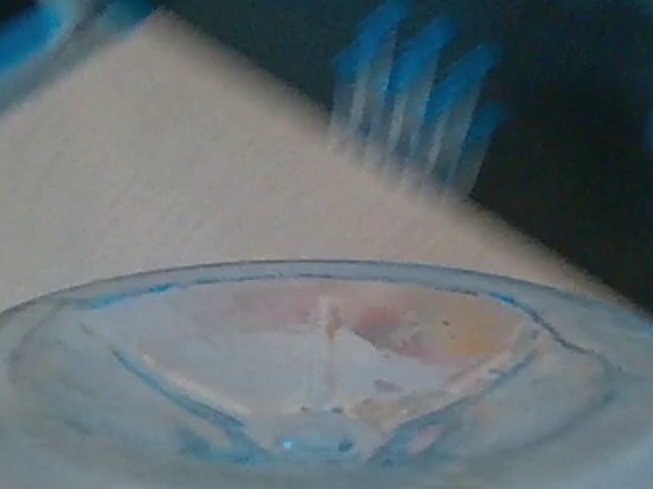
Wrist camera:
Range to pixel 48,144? around 0.642 m
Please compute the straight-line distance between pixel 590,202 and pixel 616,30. around 0.124 m
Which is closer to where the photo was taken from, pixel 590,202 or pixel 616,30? pixel 616,30
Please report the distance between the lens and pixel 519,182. around 0.569 m
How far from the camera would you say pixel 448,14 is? around 0.526 m
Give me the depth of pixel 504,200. around 0.590 m
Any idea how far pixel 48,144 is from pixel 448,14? around 0.337 m
